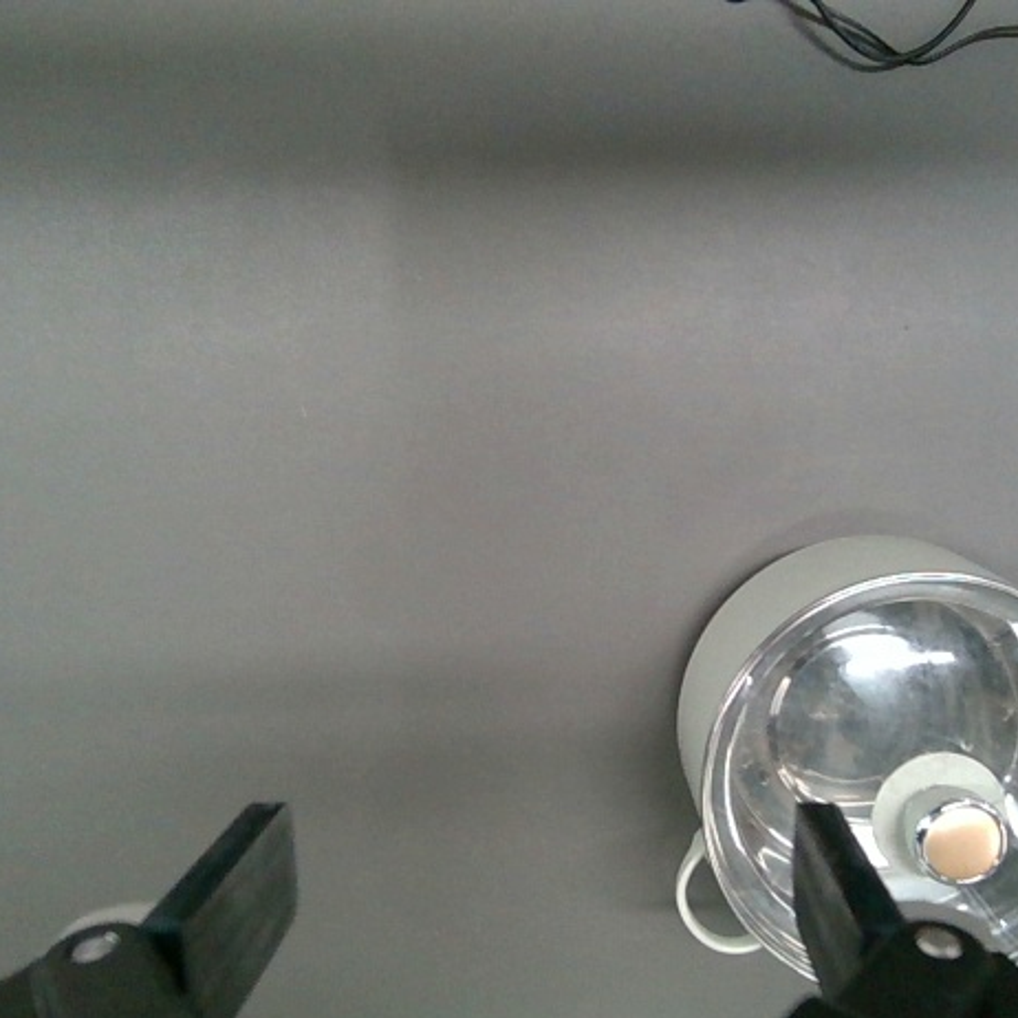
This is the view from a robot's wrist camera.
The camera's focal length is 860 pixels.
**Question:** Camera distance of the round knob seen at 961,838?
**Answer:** It's 40.5 centimeters away.

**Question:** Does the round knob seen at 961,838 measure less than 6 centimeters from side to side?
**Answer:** yep

